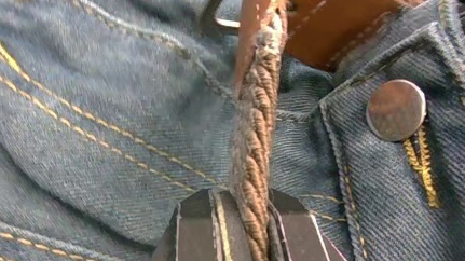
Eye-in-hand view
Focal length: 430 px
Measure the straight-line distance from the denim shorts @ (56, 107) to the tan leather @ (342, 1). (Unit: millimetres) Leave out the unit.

87

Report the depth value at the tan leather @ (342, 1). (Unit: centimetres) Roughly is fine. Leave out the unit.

12

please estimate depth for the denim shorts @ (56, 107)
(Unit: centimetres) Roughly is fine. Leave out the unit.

12

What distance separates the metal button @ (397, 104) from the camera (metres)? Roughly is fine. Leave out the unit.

0.12

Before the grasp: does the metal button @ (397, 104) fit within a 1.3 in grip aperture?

yep

